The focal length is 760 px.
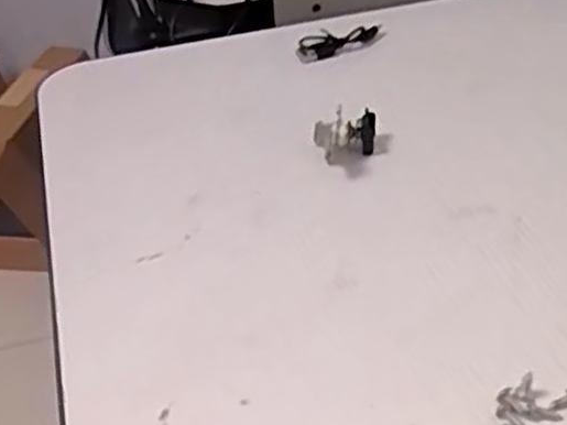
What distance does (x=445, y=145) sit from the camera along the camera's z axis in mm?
451

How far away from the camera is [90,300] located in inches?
13.81

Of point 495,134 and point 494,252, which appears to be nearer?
point 494,252

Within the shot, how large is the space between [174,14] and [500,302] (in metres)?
0.424

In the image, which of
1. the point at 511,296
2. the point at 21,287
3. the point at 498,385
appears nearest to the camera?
the point at 498,385

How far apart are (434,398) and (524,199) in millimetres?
146

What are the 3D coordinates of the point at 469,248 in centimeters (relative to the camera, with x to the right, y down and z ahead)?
(9.1, 1.7, 37.8)

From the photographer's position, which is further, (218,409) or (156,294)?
(156,294)

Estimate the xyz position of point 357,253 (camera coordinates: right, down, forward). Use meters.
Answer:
(0.036, 0.020, 0.379)

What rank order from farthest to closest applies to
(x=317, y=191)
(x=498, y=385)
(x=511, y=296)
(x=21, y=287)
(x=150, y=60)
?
(x=21, y=287), (x=150, y=60), (x=317, y=191), (x=511, y=296), (x=498, y=385)

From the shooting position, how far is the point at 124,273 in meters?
0.368

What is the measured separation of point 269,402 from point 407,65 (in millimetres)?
297

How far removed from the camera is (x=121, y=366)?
1.055ft

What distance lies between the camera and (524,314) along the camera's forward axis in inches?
13.39

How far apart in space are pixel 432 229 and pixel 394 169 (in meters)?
0.060

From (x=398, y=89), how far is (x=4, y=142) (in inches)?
38.41

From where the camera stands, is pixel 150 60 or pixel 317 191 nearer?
pixel 317 191

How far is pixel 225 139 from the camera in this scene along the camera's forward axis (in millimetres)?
465

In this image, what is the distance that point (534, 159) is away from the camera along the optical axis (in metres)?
0.436

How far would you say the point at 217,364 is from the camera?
1.063ft

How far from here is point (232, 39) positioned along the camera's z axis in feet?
1.922

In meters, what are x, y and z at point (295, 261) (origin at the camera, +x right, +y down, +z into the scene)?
(0.006, 0.024, 0.371)

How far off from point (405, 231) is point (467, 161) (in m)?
0.077
